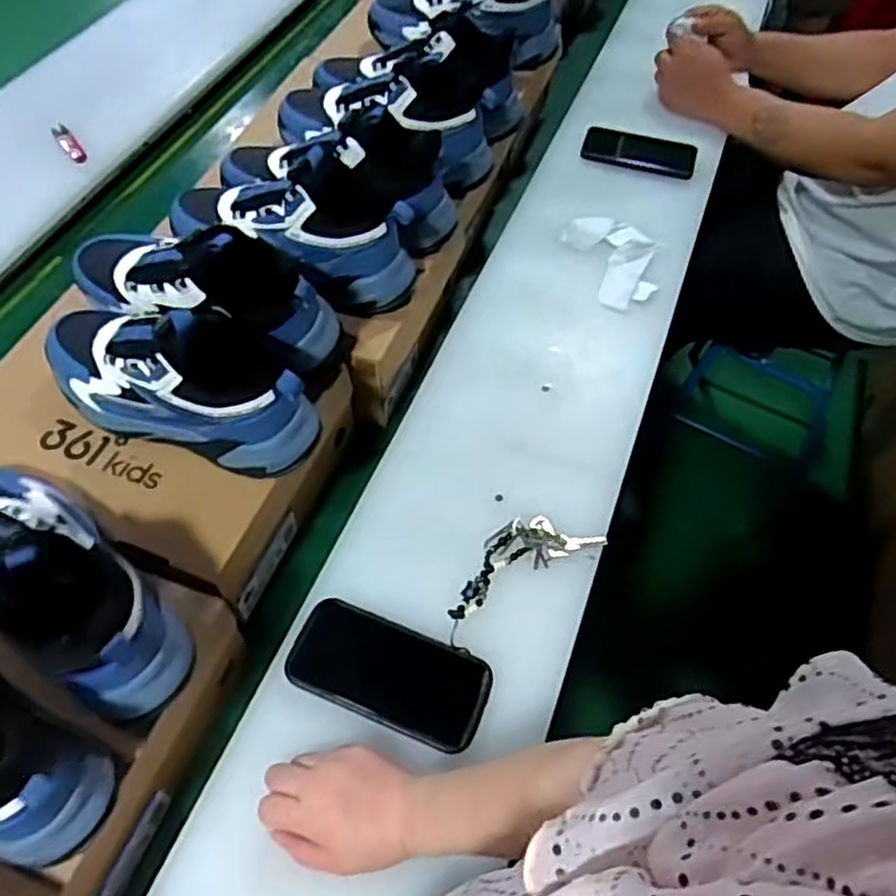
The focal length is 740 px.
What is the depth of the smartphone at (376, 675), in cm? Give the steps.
Opposite edges: (299, 632), (483, 714)
Real span parallel to the image plane ≈ 17.2 cm
Span in pixels = √((483 − 299)² + (714 − 632)²) = 201 px
Depth = focal length × real span ÷ span in pixels = 740 × 17.2 ÷ 201 = 63.3 cm
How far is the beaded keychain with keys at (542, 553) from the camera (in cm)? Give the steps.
Opposite edges: (449, 618), (604, 536)
Real span parallel to the image plane ≈ 16.6 cm
Span in pixels = √((604 − 449)² + (618 − 536)²) = 175 px
Depth = focal length × real span ÷ span in pixels = 740 × 16.6 ÷ 175 = 70.2 cm
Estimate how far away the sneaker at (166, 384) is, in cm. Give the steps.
Opposite edges: (47, 335), (321, 422)
Real span parallel to the image plane ≈ 24.8 cm
Span in pixels = √((321 − 47)² + (422 − 335)²) = 287 px
Depth = focal length × real span ÷ span in pixels = 740 × 24.8 ÷ 287 = 63.9 cm
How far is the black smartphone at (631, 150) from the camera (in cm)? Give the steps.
Opposite edges: (583, 141), (695, 164)
Real span parallel to the image plane ≈ 16.4 cm
Span in pixels = √((695 − 583)² + (164 − 141)²) = 114 px
Depth = focal length × real span ÷ span in pixels = 740 × 16.4 ÷ 114 = 106.5 cm
